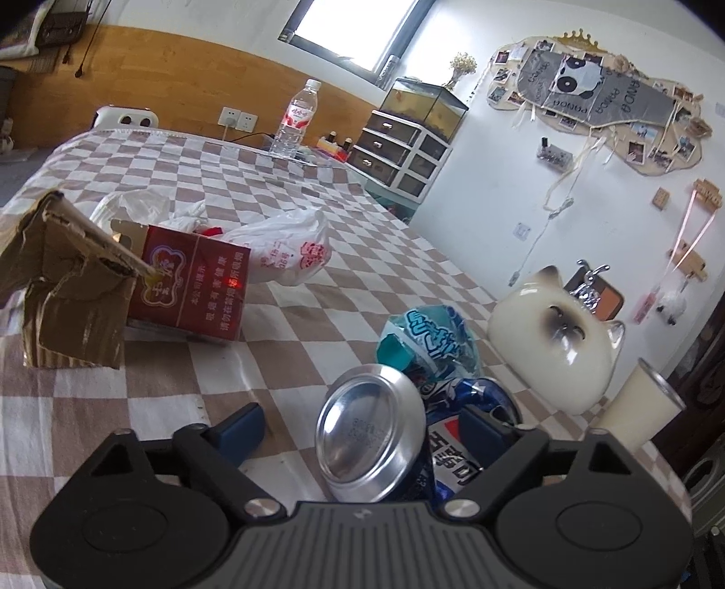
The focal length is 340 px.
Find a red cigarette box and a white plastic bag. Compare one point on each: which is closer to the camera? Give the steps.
Red cigarette box: at (195, 290), depth ≈ 16.5 cm
White plastic bag: at (290, 249), depth ≈ 19.8 cm
Comparison: 16.5 < 19.8
Answer: red cigarette box
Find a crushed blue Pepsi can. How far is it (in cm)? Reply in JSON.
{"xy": [371, 435], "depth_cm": 12.2}
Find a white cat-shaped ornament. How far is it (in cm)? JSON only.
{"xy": [557, 345], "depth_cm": 31.2}
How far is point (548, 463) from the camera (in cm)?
8.4
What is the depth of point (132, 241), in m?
0.145
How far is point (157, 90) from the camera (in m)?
0.902
